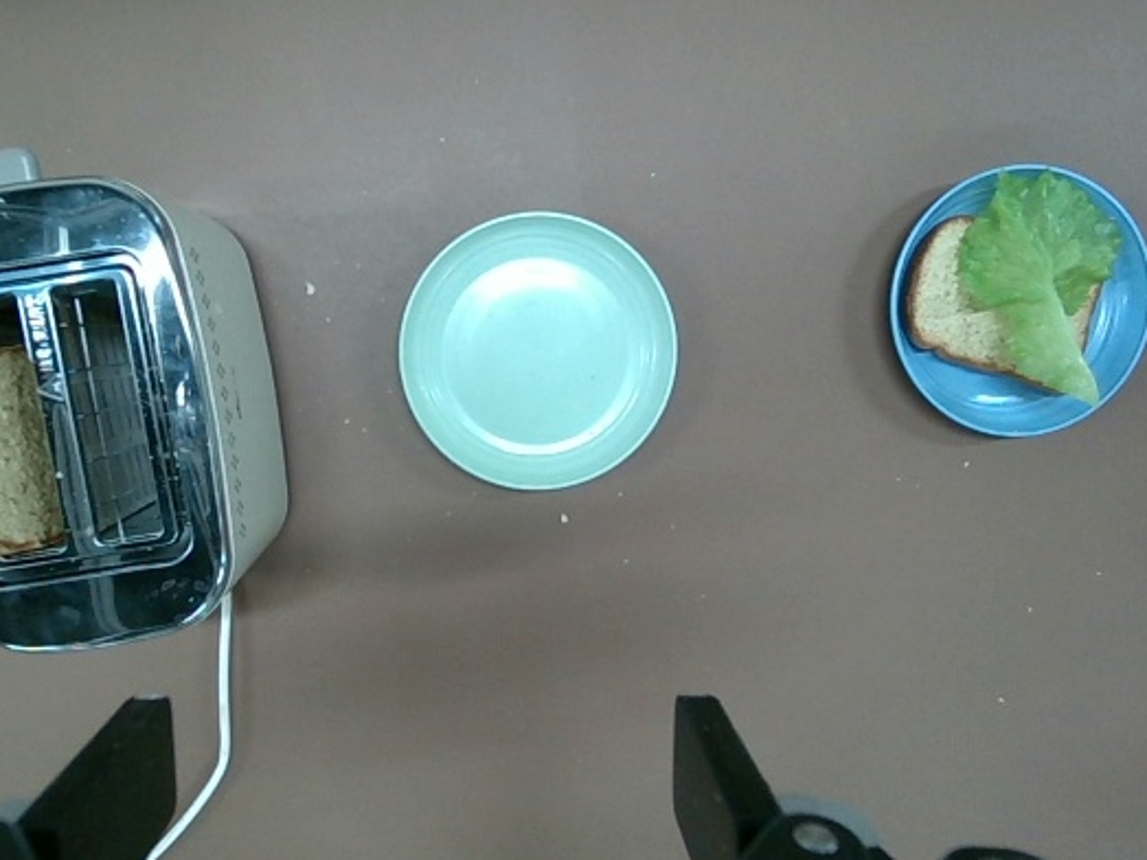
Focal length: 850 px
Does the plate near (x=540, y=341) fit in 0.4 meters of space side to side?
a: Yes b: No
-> a
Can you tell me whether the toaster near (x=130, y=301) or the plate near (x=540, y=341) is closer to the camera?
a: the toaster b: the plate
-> a
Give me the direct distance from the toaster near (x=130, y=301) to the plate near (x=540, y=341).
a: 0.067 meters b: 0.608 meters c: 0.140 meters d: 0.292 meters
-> d
